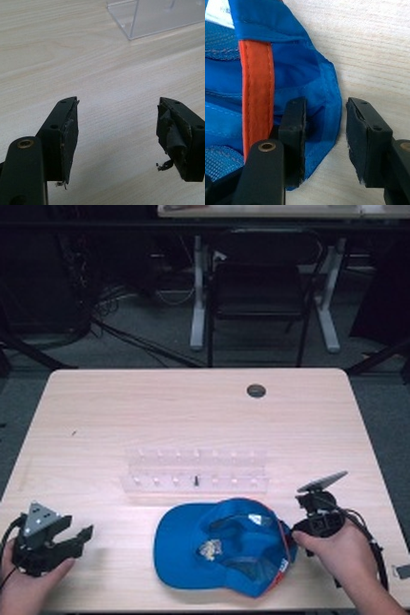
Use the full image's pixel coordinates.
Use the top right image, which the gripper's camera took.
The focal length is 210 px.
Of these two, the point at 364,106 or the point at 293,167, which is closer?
the point at 293,167

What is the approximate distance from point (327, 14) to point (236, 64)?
55 millimetres

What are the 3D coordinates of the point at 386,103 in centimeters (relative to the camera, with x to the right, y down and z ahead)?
(4.0, 0.0, 10.6)

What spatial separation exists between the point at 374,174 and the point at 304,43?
0.062 meters

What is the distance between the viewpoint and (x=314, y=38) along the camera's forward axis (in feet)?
0.345

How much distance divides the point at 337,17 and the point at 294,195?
0.106 m

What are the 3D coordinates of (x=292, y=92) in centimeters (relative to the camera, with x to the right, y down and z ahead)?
(-0.7, -0.5, 9.8)

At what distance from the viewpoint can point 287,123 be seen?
0.077 meters

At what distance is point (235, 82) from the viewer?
0.106 metres

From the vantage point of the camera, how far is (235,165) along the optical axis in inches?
4.64

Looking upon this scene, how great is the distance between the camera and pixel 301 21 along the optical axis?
0.362 ft

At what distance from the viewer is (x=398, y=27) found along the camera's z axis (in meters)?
0.100

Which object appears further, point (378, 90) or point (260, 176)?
point (378, 90)

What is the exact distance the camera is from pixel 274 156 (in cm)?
6.6

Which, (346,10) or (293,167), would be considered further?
(346,10)

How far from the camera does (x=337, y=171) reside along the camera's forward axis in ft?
0.385

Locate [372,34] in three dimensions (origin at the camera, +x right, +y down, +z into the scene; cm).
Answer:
(3.3, -3.4, 10.3)

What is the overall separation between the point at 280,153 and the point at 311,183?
0.065 metres

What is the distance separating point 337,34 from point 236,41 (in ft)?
0.174

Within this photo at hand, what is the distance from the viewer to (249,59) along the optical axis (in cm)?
8.3

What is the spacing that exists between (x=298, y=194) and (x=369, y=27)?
10.3 cm
